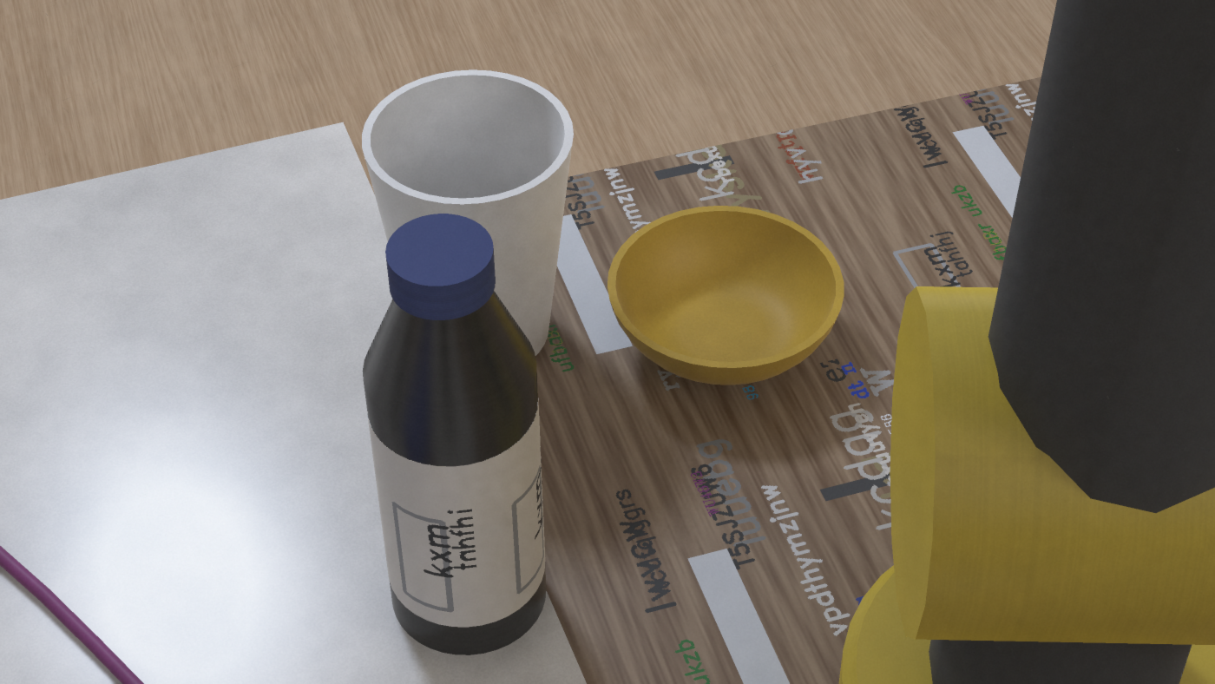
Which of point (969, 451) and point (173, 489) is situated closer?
point (969, 451)

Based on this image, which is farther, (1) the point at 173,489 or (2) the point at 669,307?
(2) the point at 669,307

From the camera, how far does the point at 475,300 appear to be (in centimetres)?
56.1

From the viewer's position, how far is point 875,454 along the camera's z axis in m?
0.717

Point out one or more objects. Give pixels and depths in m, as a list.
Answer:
- cup [480,158]: 0.738 m
- bowl [725,293]: 0.769 m

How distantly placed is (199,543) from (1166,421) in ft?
1.144

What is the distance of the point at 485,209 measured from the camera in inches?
26.42

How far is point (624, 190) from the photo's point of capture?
0.818 meters

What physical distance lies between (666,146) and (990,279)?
3.556ft

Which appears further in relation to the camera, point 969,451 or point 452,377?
point 452,377

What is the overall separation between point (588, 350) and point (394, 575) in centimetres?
14.5

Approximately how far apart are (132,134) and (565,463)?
1.247m

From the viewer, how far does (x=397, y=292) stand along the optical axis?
56.2cm

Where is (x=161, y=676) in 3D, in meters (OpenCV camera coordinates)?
(-0.142, 0.107, 0.648)

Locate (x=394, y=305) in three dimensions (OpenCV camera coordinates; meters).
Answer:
(-0.060, -0.010, 0.574)

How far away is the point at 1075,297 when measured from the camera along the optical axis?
1.486ft

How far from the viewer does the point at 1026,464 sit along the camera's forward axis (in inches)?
19.46

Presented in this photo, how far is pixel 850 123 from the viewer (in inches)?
33.39
